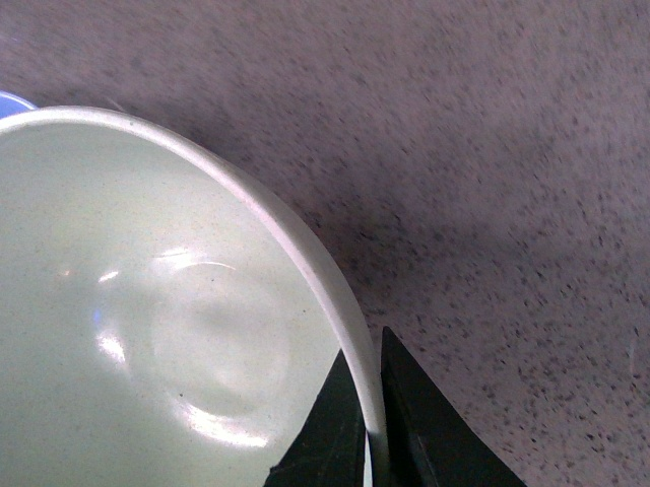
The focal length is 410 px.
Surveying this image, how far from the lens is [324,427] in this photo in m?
0.067

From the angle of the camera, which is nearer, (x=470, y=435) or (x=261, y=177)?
(x=470, y=435)

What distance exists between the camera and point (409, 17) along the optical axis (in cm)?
22.0

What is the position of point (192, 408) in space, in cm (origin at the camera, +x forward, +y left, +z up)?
(14.7, 4.8, -5.8)

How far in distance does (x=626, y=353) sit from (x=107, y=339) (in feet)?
0.681

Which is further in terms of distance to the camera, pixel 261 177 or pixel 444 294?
pixel 261 177

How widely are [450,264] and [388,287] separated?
3.1 centimetres

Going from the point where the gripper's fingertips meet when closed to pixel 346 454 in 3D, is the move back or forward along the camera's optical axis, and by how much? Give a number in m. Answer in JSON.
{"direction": "back", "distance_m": 0.039}

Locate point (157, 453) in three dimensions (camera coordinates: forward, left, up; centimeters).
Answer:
(14.4, 6.0, -7.3)

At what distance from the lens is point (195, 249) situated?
13.7 cm

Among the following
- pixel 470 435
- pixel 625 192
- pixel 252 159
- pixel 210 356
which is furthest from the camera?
pixel 252 159

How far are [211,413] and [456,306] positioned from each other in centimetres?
11.4

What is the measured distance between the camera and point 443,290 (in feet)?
0.617

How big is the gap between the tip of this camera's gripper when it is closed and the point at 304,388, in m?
0.042

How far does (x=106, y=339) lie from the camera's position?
14.7 cm

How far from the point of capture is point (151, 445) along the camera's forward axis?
0.474 ft

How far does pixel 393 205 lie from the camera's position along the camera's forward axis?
0.201m

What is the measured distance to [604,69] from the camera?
0.633 feet

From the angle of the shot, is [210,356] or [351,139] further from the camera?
[351,139]

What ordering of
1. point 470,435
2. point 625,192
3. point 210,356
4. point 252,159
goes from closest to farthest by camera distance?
point 470,435, point 210,356, point 625,192, point 252,159

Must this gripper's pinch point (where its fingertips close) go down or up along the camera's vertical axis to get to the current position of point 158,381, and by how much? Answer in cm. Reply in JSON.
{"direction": "down", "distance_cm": 2.7}

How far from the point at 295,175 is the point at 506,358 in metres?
0.135

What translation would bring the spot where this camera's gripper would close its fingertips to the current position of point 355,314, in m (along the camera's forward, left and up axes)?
(-0.020, 0.002, 0.010)

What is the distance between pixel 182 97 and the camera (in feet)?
0.788

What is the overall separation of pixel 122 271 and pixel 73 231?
0.068ft

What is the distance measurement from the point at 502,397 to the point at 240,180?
15.9 cm

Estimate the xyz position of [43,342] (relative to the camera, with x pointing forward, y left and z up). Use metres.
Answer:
(0.139, 0.098, -0.033)
